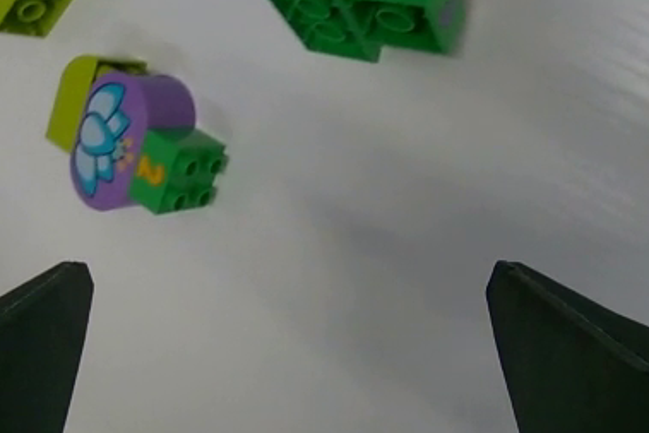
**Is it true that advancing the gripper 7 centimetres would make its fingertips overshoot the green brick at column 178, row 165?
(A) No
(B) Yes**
(A) No

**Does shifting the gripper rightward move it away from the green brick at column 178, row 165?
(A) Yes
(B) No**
(A) Yes

